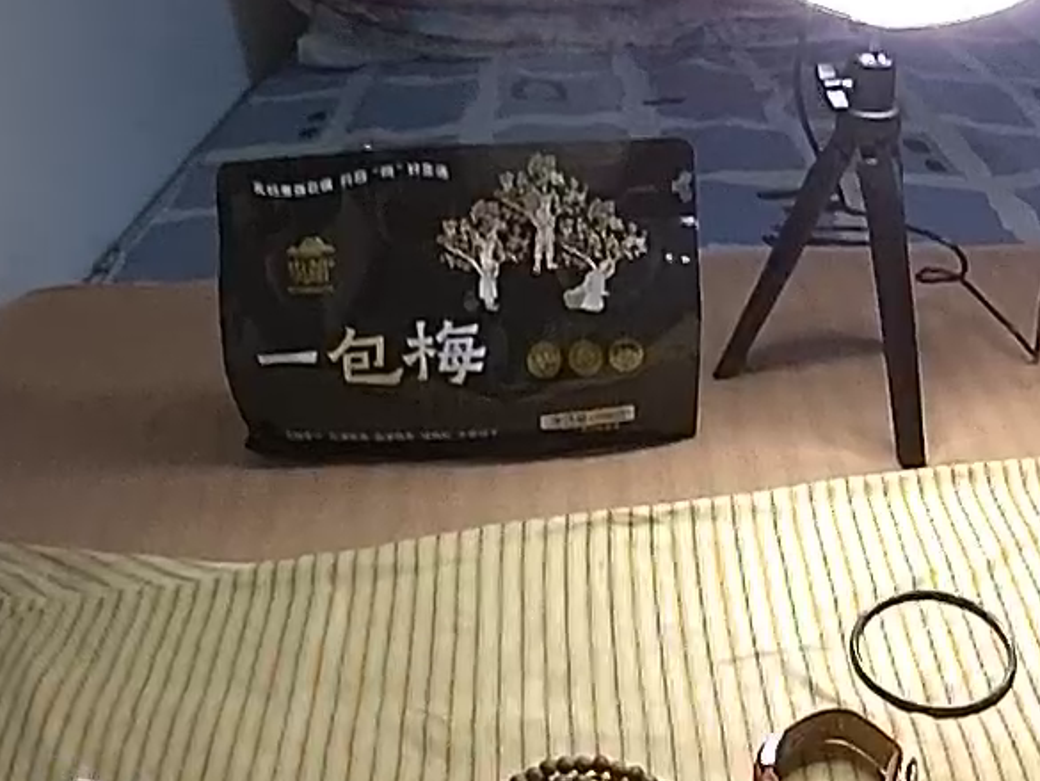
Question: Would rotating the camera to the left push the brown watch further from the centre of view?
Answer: yes

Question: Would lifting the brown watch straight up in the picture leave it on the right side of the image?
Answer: yes

